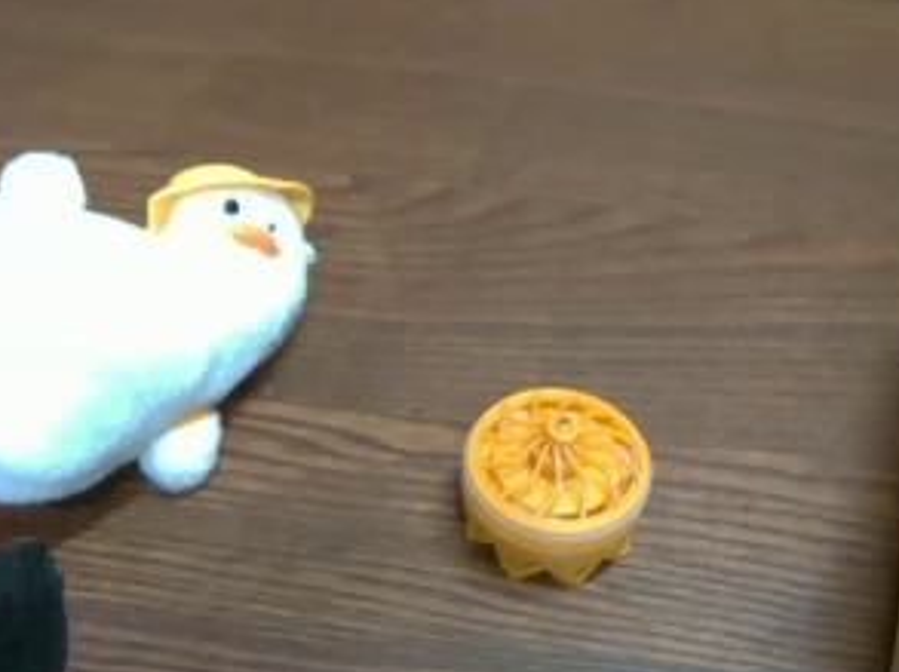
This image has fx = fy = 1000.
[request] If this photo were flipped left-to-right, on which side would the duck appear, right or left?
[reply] right
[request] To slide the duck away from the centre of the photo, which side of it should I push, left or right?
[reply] right
